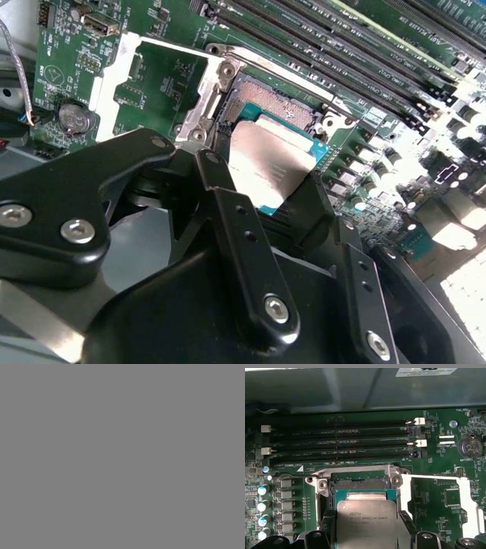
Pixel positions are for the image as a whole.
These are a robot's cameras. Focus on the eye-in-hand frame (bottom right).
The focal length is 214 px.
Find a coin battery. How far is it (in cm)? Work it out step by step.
Pixel: (470, 444)
Edge pixels: (470, 434), (470, 457)
Span in the image = 457 - 434 = 23 px
Physical span ≈ 2.3 cm
Depth = focal length × physical span / span in the image = 214 × 2.3 / 23 = 21.4 cm
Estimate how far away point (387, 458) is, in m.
0.209
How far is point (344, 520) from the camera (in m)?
0.146
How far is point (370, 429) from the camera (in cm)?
21.0
